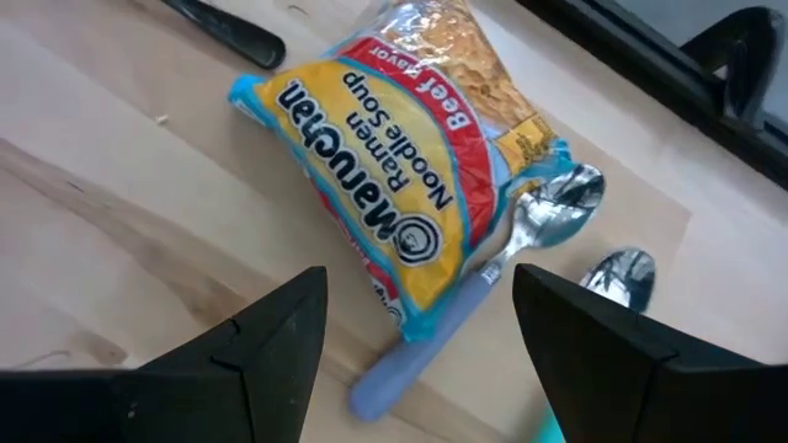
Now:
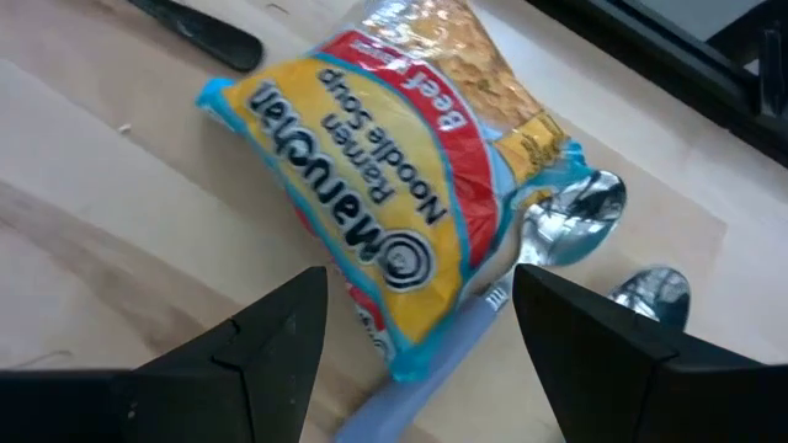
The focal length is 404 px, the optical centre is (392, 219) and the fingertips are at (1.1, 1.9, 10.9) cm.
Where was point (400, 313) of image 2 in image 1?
[411, 284]
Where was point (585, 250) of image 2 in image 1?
[568, 233]
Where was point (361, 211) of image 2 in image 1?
[380, 197]
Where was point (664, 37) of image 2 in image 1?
[643, 43]
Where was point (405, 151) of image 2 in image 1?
[418, 147]
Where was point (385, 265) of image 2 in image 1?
[400, 243]
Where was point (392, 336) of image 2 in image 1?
[403, 304]
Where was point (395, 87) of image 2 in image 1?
[409, 90]
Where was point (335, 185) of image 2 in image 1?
[357, 174]
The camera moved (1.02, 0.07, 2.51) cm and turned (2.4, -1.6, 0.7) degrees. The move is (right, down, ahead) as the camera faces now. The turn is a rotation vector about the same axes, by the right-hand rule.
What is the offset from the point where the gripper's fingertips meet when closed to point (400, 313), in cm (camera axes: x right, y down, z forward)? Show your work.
In image 1: (411, 284)
Lens distortion: small
With the camera's turn undone = (411, 284) rotated by (-2.4, 1.6, -0.7) degrees = (423, 301)
Disparity in x = 423 − 400 = 23 px
Pixels from centre = 423 − 392 = 31 px
Depth = (focal length × move right − pixels from centre × move ahead) / disparity = (404 × 1.02 − 31 × 2.51) / 23 = (412.08 − 77.81) / 23 = 334.27 / 23 = 14.5 cm
Right of the camera = (x − centre x) × depth / focal length = (400 − 392) × 14.5 / 404 = 0.3 cm
Down from the camera = (y − centre y) × depth / focal length = (313 − 219) × 14.5 / 404 = 3.4 cm
From the fingertips = (right, down, depth) − fingertips = (0.3, 3.4, 14.5) − (1.1, 1.9, 10.9) = (-0.8, 1.5, 3.6) cm
Is that point where the fingertips would close? no
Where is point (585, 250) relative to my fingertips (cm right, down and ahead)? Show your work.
In image 1: (568, 233)
Lens distortion: small
With the camera's turn undone = (568, 233) rotated by (-2.4, 1.6, -0.7) degrees = (582, 248)
Disparity in x = 582 − 585 = -3 px, too small to triangulate
Depth by eye ≈ 18.6 cm
Right of the camera = (x − centre x) × depth / focal length = (585 − 392) × 18.6 / 404 = 8.9 cm
Down from the camera = (y − centre y) × depth / focal length = (250 − 219) × 18.6 / 404 = 1.4 cm
From the fingertips = (right, down, depth) − fingertips = (8.9, 1.4, 18.6) − (1.1, 1.9, 10.9) = (7.8, -0.5, 7.7) cm
Is that point where the fingertips would close? no
